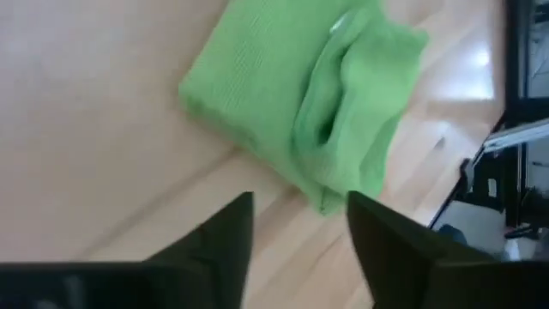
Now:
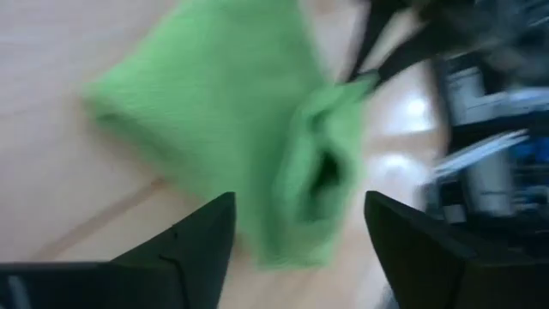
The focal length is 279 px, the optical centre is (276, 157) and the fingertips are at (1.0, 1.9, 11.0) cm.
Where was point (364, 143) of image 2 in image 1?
[418, 106]
